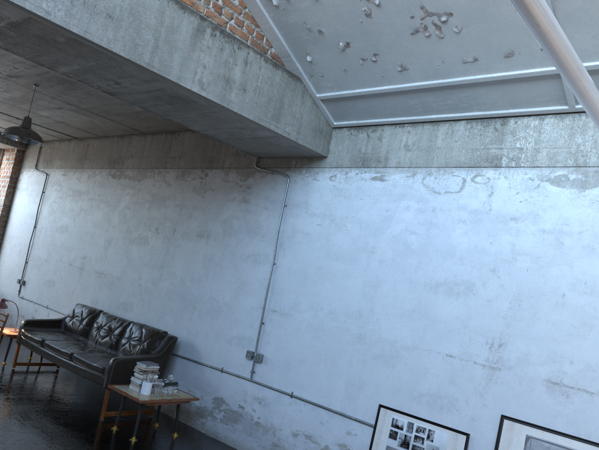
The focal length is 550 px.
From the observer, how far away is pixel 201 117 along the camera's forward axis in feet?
18.2

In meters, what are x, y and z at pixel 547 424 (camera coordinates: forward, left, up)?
(4.27, -1.92, -1.55)

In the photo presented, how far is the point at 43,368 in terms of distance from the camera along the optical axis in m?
8.31

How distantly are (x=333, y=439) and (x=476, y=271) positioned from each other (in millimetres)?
2181

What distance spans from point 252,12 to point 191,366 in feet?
14.2

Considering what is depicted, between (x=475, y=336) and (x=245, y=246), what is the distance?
3.07 m

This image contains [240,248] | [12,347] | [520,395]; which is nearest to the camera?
[520,395]

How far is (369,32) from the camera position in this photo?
490 cm

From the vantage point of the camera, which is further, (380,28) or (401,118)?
(401,118)

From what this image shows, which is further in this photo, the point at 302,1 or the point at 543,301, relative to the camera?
the point at 302,1

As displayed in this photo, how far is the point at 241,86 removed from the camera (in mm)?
5172

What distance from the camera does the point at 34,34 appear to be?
411cm

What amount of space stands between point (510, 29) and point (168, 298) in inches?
213

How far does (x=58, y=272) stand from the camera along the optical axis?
381 inches

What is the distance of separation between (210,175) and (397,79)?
3.24m

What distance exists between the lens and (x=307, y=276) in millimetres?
6067

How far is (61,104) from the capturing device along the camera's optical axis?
7.96 meters

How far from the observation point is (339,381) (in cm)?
554

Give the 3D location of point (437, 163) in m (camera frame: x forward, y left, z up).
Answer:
(5.33, -1.34, 0.60)

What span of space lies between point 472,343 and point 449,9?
2.78 metres

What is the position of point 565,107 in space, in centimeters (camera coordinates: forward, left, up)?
(459, -223, 98)

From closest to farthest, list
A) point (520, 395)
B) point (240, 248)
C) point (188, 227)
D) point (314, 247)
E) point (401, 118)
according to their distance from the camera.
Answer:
point (520, 395) → point (401, 118) → point (314, 247) → point (240, 248) → point (188, 227)

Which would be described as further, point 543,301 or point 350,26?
point 350,26
